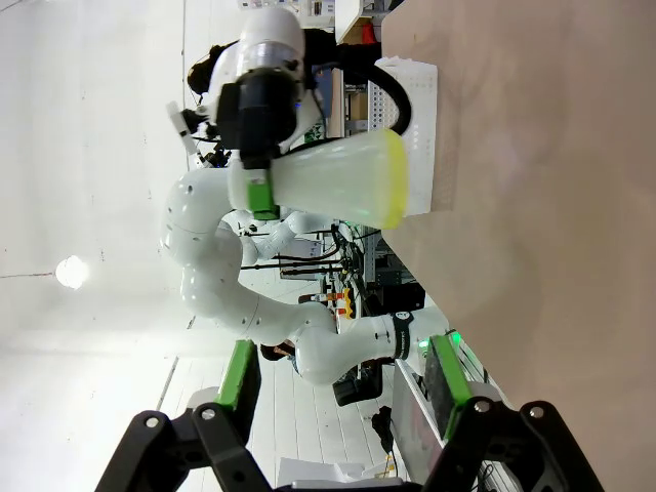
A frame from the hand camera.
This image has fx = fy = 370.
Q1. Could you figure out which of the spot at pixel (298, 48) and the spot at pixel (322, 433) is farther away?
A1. the spot at pixel (322, 433)

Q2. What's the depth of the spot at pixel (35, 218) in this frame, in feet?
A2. 12.0 ft

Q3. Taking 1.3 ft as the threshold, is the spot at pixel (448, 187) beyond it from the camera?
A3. yes

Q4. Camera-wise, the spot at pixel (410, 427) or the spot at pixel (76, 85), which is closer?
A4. the spot at pixel (410, 427)

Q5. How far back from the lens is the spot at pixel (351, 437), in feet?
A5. 9.1 ft

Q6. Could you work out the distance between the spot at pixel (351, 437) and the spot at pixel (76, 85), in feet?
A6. 15.7 ft

